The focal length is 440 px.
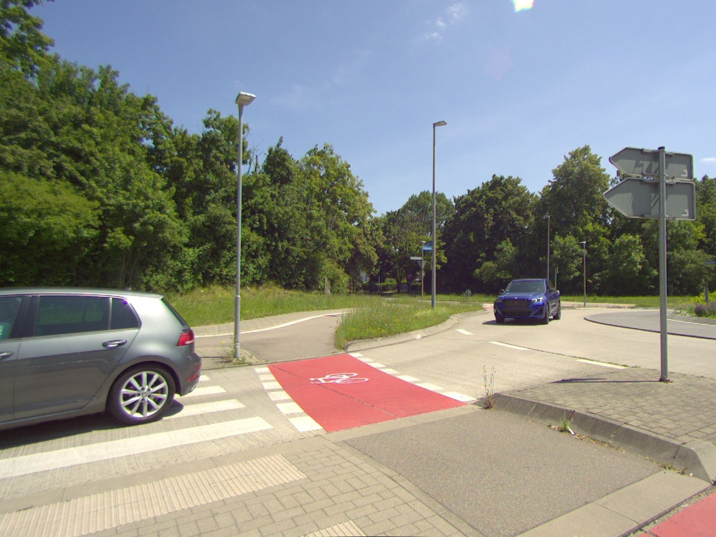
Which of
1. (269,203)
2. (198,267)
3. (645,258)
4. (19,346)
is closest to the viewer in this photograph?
(19,346)

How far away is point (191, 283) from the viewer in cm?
2100

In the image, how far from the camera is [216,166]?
2262 centimetres

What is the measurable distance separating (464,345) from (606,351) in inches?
115

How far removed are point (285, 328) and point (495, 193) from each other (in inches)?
2175

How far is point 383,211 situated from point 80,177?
211 feet

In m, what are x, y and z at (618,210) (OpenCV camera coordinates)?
(3.42, -0.73, 5.64)

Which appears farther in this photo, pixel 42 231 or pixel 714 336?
pixel 42 231

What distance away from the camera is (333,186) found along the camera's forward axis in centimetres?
4111

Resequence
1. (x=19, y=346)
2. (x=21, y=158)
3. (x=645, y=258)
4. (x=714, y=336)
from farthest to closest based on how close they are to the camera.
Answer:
(x=645, y=258) → (x=21, y=158) → (x=714, y=336) → (x=19, y=346)

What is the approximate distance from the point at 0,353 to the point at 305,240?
2433 centimetres

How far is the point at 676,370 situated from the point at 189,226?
20.1 m

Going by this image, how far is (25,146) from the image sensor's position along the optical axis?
731 inches

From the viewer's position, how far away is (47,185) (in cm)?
1568

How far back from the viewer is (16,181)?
14426 mm

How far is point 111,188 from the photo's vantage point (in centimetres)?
1735

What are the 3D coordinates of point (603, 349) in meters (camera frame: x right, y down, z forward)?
(5.23, 1.65, 9.14)

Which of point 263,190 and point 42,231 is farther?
point 263,190

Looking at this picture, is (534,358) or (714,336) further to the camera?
(714,336)

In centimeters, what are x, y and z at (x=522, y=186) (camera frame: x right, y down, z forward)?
(2358, -1129, 6237)

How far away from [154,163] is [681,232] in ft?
173

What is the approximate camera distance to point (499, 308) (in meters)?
15.9

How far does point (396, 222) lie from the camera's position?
225 ft
